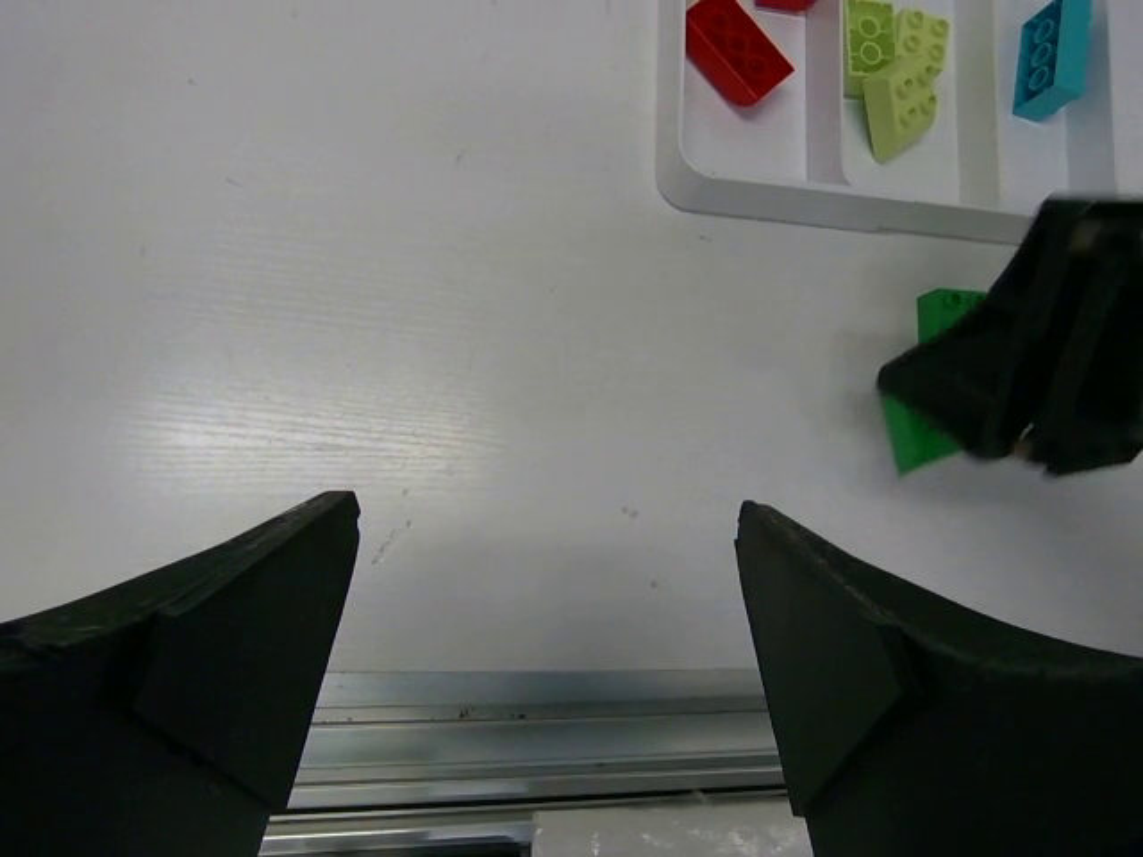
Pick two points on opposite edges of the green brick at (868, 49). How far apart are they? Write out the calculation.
Real size ~ 2.9 cm
Edges: (845, 49), (895, 49)
Apparent size = 895 - 845 = 50 px
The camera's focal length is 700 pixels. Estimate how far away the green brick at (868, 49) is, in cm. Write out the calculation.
Depth = focal length * real size / apparent size = 700 * 2.9 / 50 = 40.6 cm
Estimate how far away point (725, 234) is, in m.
0.401
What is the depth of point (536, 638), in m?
0.363
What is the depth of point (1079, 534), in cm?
42.2
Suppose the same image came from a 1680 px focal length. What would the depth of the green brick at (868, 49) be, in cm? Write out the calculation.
Depth = focal length * real size / apparent size = 1680 * 2.9 / 50 = 97.4 cm
